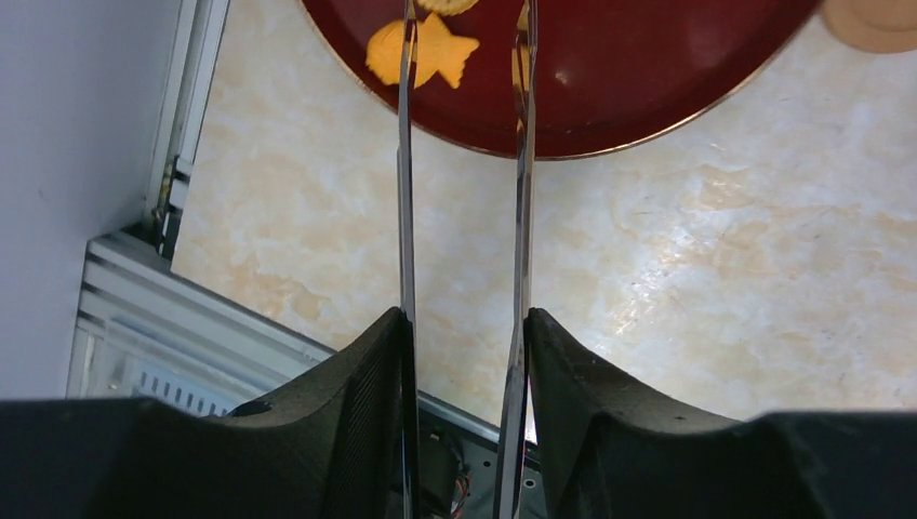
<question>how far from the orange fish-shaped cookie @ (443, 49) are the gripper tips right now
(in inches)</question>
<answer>~7.1 inches</answer>
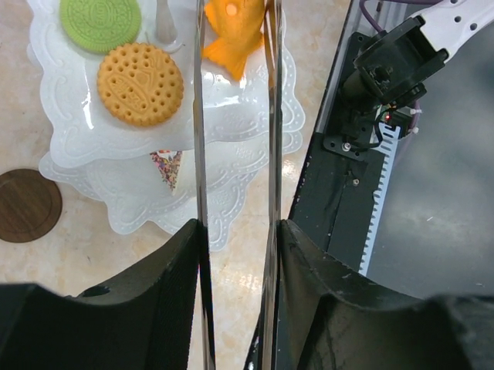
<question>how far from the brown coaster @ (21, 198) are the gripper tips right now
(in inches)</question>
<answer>~14.5 inches</answer>
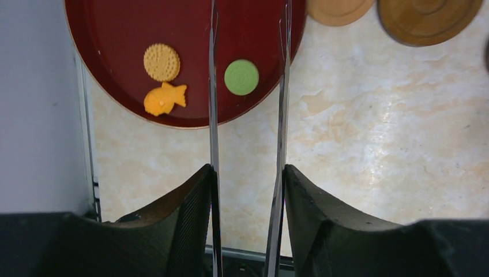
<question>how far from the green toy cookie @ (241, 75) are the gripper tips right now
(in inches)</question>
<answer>~7.9 inches</answer>
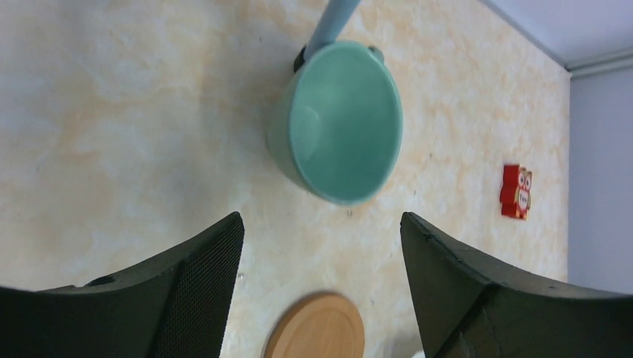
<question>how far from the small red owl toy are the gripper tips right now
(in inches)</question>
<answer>~14.7 inches</answer>
